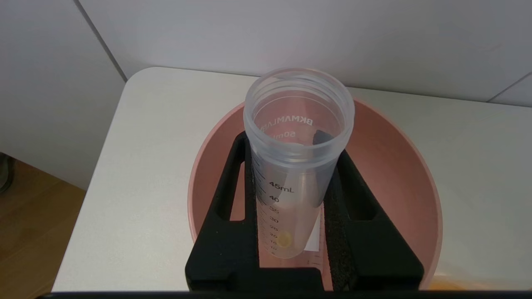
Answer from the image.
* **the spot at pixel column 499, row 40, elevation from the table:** 76 mm
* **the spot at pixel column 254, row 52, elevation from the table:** 35 mm
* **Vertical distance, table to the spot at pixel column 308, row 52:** 42 mm
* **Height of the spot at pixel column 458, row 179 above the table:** 0 mm
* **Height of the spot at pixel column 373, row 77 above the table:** 16 mm
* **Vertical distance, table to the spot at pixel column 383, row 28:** 77 mm
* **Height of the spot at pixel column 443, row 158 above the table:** 0 mm
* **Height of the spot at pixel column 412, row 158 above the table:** 74 mm
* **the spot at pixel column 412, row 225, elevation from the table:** 62 mm
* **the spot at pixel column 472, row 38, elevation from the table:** 76 mm
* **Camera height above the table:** 231 mm
